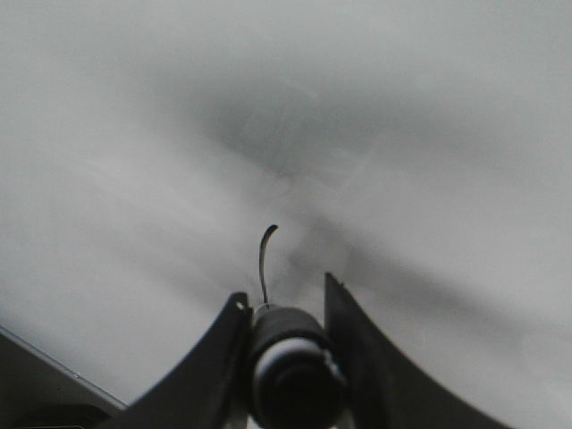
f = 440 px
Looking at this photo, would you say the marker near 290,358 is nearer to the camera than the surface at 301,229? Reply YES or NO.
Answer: YES
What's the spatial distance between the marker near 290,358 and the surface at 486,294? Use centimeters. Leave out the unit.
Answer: 12.5
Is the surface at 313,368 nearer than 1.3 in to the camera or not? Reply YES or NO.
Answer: NO
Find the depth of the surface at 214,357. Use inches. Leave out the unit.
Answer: 3.2
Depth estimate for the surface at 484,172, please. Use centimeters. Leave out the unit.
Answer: 16.3
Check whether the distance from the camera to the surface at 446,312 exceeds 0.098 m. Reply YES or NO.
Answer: YES
